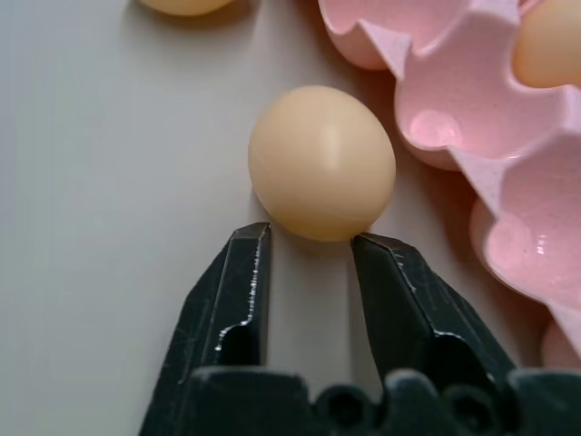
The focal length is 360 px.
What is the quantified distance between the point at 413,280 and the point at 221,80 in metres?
0.092

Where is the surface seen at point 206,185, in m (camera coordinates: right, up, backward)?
(-0.024, 0.008, -0.106)

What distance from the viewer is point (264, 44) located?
5.19 inches

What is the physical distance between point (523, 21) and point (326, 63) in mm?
61

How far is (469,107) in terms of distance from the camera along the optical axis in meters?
0.108

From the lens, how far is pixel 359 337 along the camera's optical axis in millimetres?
100

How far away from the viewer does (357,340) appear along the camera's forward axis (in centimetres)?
10.0

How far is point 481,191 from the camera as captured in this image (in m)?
0.086

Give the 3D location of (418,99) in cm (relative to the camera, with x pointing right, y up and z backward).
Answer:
(3.9, 3.4, -10.7)

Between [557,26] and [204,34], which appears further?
[204,34]

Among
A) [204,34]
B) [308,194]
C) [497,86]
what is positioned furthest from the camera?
[204,34]

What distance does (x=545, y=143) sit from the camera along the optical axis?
9.2cm

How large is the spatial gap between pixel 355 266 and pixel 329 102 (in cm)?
4.6

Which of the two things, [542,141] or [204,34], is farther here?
[204,34]

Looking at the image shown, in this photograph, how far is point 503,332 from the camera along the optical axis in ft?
0.338

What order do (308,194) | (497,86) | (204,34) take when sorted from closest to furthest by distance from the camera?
(308,194)
(497,86)
(204,34)

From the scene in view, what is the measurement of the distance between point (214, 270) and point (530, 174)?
8.4 centimetres

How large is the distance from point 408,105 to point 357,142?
3.0 centimetres

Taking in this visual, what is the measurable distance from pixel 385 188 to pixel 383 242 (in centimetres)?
1.4

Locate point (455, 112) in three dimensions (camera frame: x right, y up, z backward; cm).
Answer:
(5.1, 3.1, -11.0)

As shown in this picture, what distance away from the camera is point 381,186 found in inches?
3.51

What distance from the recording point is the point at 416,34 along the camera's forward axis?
11.0cm

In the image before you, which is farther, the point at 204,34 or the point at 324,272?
the point at 204,34
